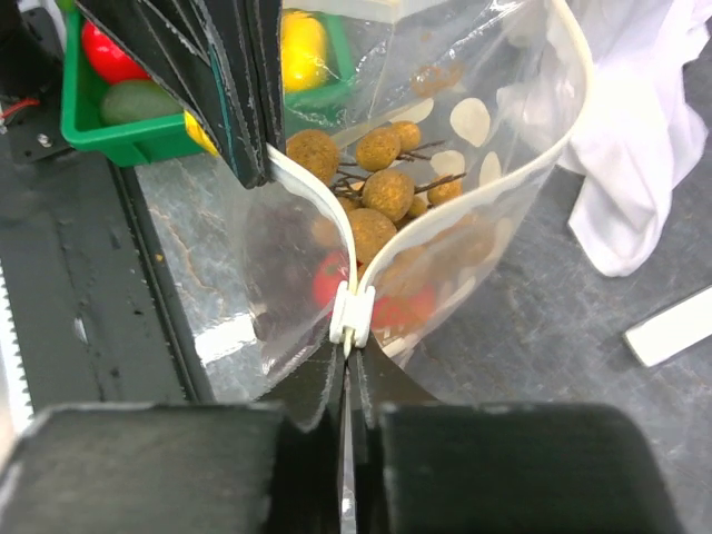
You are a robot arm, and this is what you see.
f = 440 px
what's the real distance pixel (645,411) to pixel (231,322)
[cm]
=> 33.1 centimetres
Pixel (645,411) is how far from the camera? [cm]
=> 32.6 centimetres
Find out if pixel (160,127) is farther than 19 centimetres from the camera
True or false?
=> true
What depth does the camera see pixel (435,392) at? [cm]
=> 33.6 centimetres
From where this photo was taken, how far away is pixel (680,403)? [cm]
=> 32.7 centimetres
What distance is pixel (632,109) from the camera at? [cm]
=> 34.0 centimetres
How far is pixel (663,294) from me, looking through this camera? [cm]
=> 35.5 centimetres
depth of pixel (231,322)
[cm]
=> 36.0 centimetres
